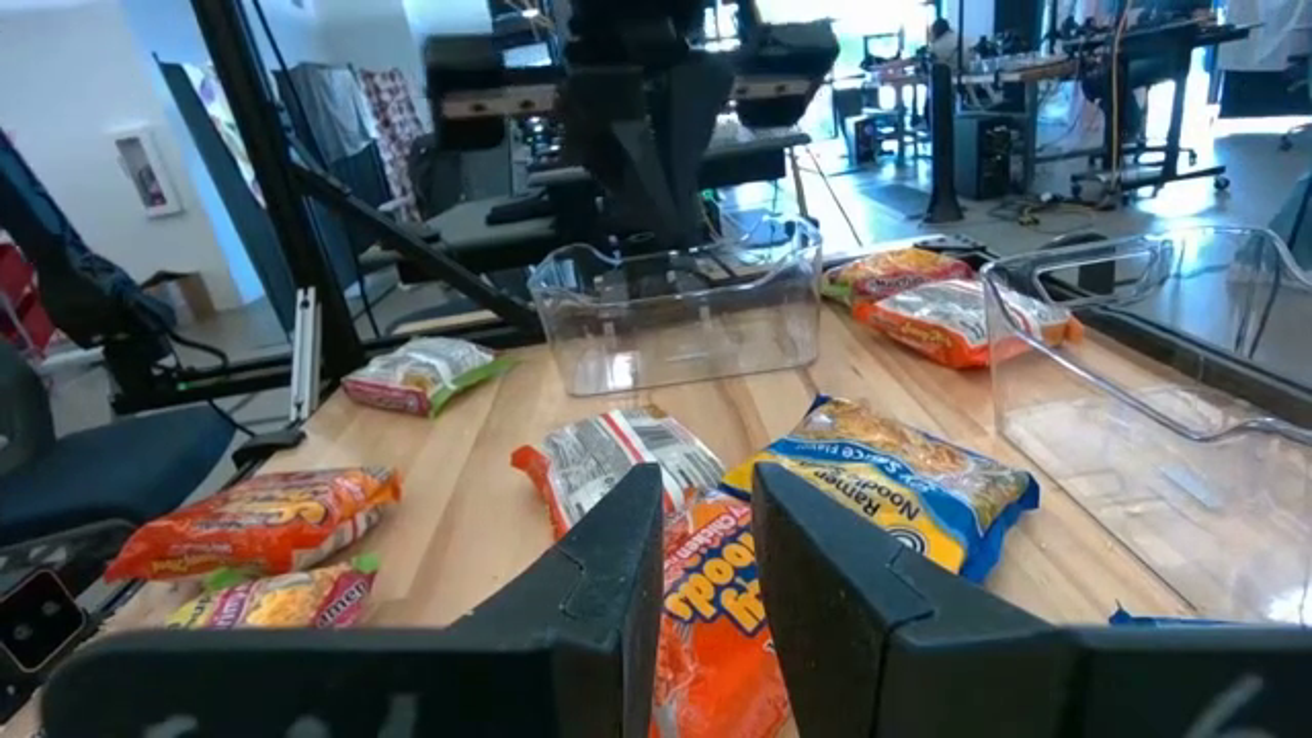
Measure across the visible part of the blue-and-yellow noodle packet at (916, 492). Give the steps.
Real size ≈ 13.2 cm
Opposite edges: (775, 442), (1011, 526)
Size in pixels = √((1011 − 775)² + (526 − 442)²) = 251 px
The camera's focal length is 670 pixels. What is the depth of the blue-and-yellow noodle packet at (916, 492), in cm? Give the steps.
Depth = focal length × real size / size in pixels = 670 × 13.2 / 251 = 35.2 cm
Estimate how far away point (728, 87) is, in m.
0.289
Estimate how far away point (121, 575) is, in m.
0.406
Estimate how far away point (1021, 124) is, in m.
4.153
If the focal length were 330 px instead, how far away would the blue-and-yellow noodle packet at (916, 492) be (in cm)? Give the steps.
Depth = focal length × real size / size in pixels = 330 × 13.2 / 251 = 17.4 cm
